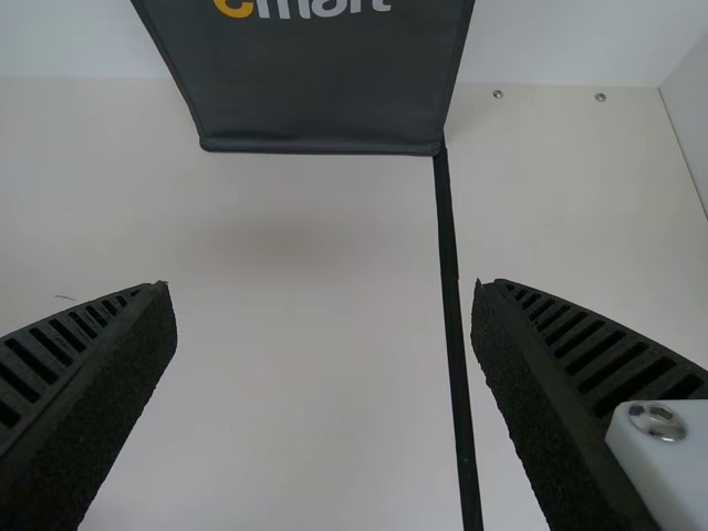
the surface at (543, 273) further from lens than the surface at (590, 79)
Write 1 for yes and 0 for no.
0
Of the surface at (430, 329) and the surface at (71, 126), which is a longer way from the camera?
The surface at (71, 126)
Is the surface at (92, 378) nearer the camera than the surface at (33, 262) is? Write 1 for yes and 0 for no.
1
Tell me the distance from the camera to the surface at (63, 368).
0.077 metres
How far do you reckon the surface at (590, 79) is from the surface at (543, 273)?
0.302 metres
